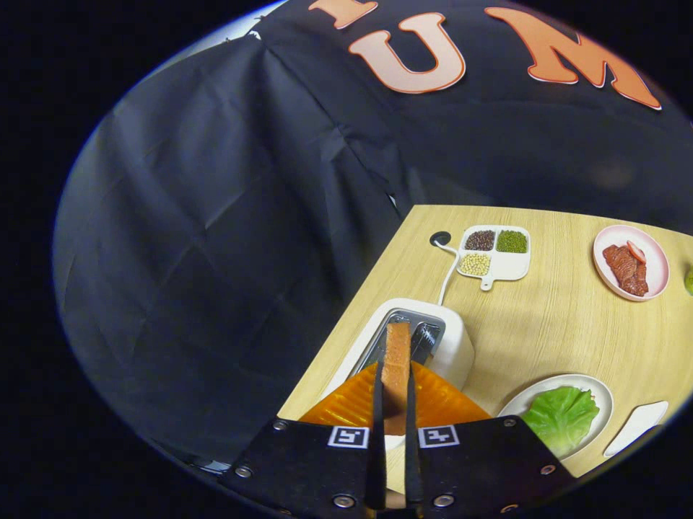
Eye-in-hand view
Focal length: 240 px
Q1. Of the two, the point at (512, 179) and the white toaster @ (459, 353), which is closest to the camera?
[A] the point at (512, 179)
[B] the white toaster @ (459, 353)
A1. B

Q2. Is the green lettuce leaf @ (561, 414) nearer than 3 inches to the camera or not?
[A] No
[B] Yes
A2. A

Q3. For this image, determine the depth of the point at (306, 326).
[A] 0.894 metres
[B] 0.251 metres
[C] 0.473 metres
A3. A

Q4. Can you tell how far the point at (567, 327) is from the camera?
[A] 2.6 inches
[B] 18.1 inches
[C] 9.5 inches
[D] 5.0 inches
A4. C

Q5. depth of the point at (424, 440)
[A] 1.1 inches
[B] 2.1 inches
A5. B

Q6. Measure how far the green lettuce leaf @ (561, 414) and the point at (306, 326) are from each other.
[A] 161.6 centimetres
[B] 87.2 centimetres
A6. B

